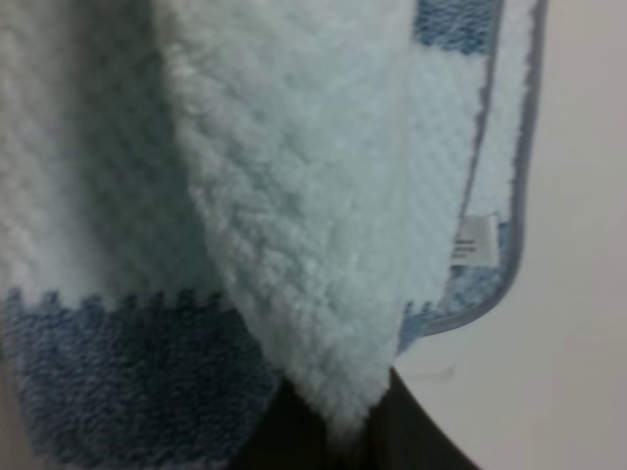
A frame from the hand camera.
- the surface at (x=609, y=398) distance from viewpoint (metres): 0.326
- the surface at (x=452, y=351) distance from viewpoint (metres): 0.266
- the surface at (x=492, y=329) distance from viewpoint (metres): 0.274
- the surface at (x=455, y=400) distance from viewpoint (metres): 0.275
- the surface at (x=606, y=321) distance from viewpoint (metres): 0.307
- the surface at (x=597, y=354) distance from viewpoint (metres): 0.311
